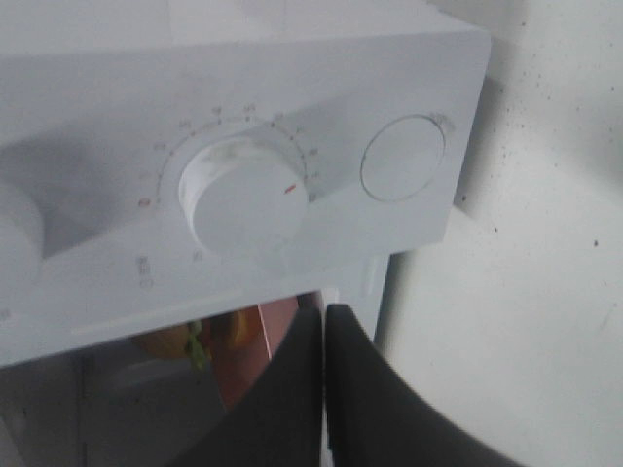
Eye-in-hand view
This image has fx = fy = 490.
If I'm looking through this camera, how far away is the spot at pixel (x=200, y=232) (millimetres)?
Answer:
It's 142 millimetres away.
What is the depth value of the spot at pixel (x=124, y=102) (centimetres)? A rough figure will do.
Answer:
The spot at pixel (x=124, y=102) sits about 13 centimetres away.
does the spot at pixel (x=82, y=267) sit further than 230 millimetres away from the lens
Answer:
no
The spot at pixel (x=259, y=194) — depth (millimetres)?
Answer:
I'd estimate 141 millimetres.
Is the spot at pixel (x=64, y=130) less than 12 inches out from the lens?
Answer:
yes
